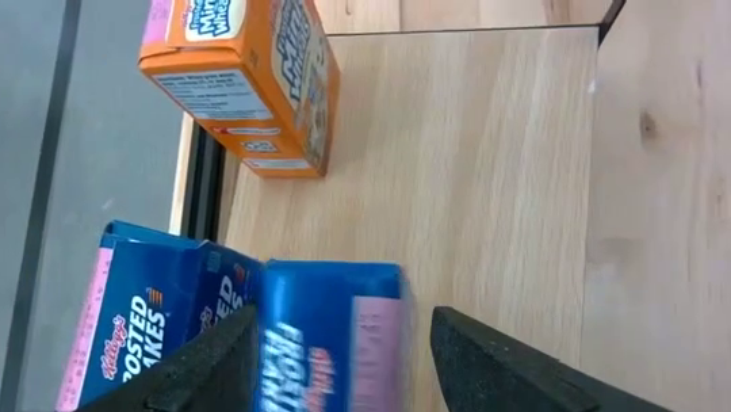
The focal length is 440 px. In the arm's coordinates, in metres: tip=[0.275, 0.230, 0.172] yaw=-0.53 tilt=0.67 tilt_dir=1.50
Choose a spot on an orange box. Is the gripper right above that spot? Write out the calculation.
Orange box: at (249, 73)
Spot straight below the gripper: (352, 326)
Gap right in the picture ≈ -0.037 m
Gap up in the picture ≈ 0.089 m
Picture right, in the arm's axes = (cos(yaw), sin(yaw)) = (cos(-0.53), sin(-0.53)) = (0.863, -0.506)
Picture up, in the arm's axes = (-sin(yaw), cos(yaw)) = (0.506, 0.863)
Move = gap right × picture right + gap up × picture up = -0.037 × (0.863, -0.506) + 0.089 × (0.506, 0.863) = (0.013, 0.096) m
Target = tip + move = (0.275, 0.230) + (0.013, 0.096) = (0.288, 0.326) m
Length of the move = √(0.013² + 0.096²) = 0.097 m
Lined up (within 0.02 m)? 0.097 ≥ 0.02, so no
